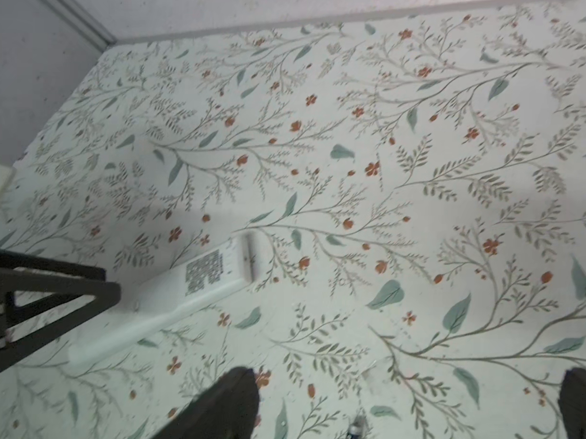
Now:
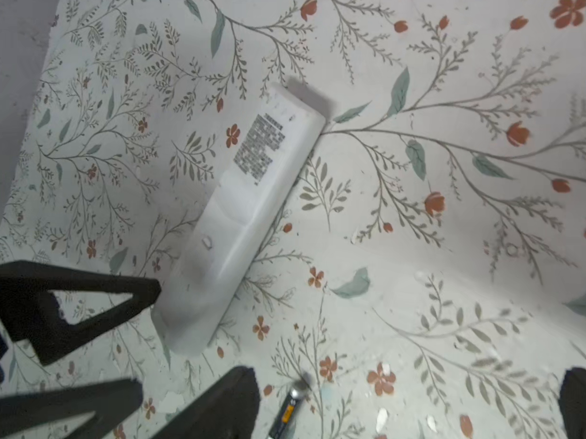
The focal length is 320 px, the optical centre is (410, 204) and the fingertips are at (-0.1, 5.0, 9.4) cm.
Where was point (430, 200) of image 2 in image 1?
[302, 261]
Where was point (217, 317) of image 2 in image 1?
[134, 368]
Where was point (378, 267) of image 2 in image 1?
[267, 305]
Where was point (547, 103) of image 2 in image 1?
[361, 209]
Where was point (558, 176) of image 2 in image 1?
[365, 242]
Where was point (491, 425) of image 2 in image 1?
[325, 385]
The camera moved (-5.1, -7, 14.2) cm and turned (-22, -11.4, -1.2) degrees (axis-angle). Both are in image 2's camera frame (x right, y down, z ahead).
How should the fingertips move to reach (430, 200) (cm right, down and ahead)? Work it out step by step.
Match in image 1: (302, 261)
Lens distortion: small, but non-square pixels can throw off triangulation
Depth ≈ 17.4 cm
Right of the camera = (x − centre x) × depth ÷ focal length = (430 − 410) × 17.4 ÷ 320 = 1.1 cm
Down from the camera = (y − centre y) × depth ÷ focal length = (200 − 204) × 17.4 ÷ 320 = -0.2 cm
Offset = (right, down, depth) − fingertips = (1.1, -0.2, 17.4) − (-0.1, 5.0, 9.4) = (1.2, -5.2, 8.0) cm
Would closing now pinch that exact spot? no
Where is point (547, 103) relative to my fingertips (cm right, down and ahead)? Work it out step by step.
Match in image 1: (361, 209)
Lens distortion: small
Corrected for the turn = (361, 209) rotated by (22, 11.4, 1.2) degrees = (426, 80)
Disparity in x = 426 − 547 = -121 px
Pixels from centre = 426 − 410 = 16 px
Depth = (focal length × move right − pixels from centre × move ahead) ÷ disparity = (320 × (-5.1) − 16 × 14.2) ÷ (-121) = (-1632 − 227.2) ÷ (-121) = -1859.2 ÷ (-121) = 15.4 cm
Right of the camera ≈ 6.6 cm
Down from the camera ≈ -4.6 cm
Offset = (right, down, depth) − fingertips = (6.6, -4.6, 15.4) − (-0.1, 5.0, 9.4) = (6.7, -9.6, 6.0) cm
Would closing now pinch that exact spot? no
